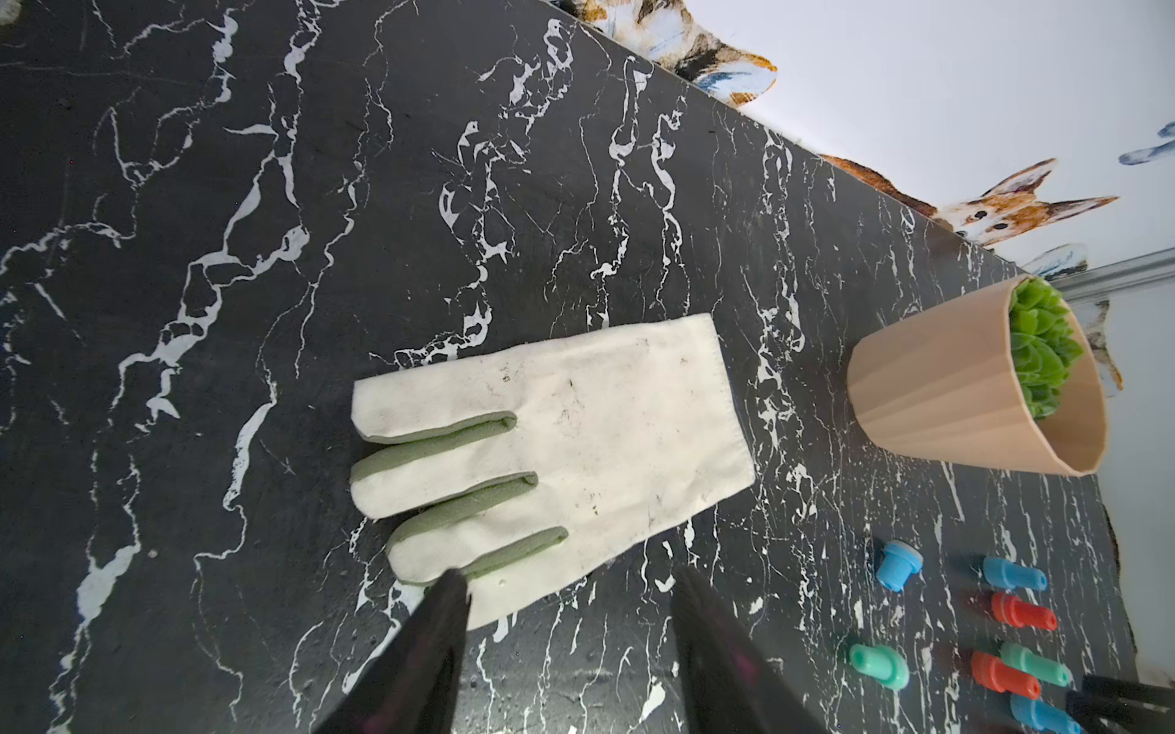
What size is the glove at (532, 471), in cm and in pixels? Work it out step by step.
Physical size ≈ 25.0 cm
Opposite edges: (372, 517), (735, 414)
Size in pixels = √((735 − 372)² + (517 − 414)²) = 377 px
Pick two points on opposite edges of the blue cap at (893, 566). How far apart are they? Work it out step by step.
Physical size ≈ 3.9 cm
Opposite edges: (879, 581), (913, 547)
Size in pixels = √((913 − 879)² + (581 − 547)²) = 48 px
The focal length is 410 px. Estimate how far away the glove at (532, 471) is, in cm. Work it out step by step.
Distance from the camera = focal length × physical size ÷ size in pixels = 410 × 25.0 ÷ 377 = 27.2 cm
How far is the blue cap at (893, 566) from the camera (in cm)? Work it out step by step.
Distance from the camera = focal length × physical size ÷ size in pixels = 410 × 3.9 ÷ 48 = 33.3 cm
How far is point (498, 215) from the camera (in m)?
0.276
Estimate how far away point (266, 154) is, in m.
0.226
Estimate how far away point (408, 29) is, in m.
0.276
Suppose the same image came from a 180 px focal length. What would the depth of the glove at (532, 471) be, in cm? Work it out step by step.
Distance from the camera = focal length × physical size ÷ size in pixels = 180 × 25.0 ÷ 377 = 11.9 cm
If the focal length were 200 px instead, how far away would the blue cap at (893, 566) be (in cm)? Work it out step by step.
Distance from the camera = focal length × physical size ÷ size in pixels = 200 × 3.9 ÷ 48 = 16.2 cm
